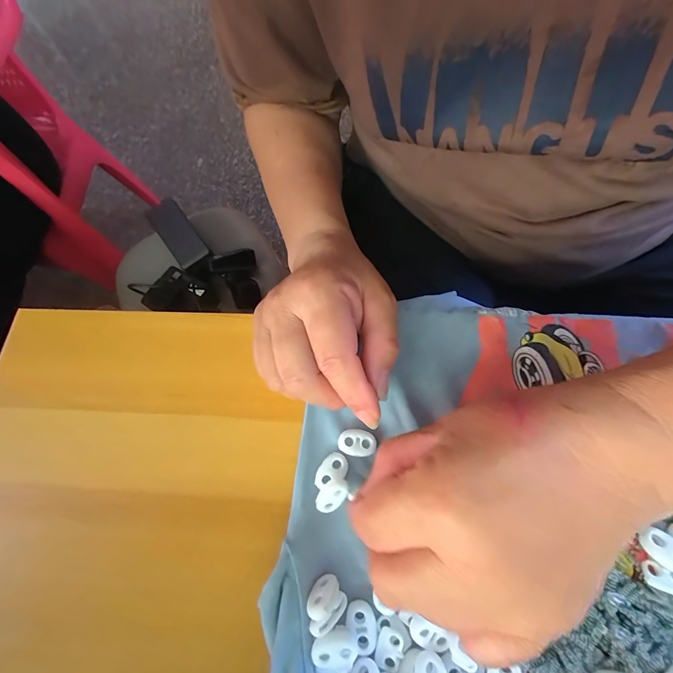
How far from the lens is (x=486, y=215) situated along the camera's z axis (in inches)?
10.28

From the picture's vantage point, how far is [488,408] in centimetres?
13.5

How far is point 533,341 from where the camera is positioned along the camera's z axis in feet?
0.679

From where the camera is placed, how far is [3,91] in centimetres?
49.8

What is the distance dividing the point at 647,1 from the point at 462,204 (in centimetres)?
13.3

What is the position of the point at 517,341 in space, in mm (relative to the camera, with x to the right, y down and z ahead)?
(117, 3, 211)

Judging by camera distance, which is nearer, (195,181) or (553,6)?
(553,6)

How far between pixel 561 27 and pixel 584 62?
0.066 feet

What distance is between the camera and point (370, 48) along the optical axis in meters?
0.191

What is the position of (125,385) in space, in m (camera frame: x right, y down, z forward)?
(-0.148, 0.034, 0.229)

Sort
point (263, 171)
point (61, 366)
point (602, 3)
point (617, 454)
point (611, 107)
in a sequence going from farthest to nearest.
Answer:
1. point (263, 171)
2. point (61, 366)
3. point (611, 107)
4. point (602, 3)
5. point (617, 454)

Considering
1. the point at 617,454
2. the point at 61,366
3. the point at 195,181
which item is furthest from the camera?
the point at 195,181

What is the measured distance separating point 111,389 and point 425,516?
222 millimetres

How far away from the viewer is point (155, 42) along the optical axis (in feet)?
3.976

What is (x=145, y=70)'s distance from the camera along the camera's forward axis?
46.00 inches

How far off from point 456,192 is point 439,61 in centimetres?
9.3

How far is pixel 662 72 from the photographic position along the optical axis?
0.497 ft

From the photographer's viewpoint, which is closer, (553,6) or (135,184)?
(553,6)

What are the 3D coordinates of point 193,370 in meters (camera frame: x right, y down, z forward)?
(-0.100, 0.024, 0.228)

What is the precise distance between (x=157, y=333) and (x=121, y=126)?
4.145 feet

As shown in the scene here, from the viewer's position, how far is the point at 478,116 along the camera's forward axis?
0.197 m

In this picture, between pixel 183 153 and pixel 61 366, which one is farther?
pixel 183 153

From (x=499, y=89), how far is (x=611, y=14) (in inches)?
1.94
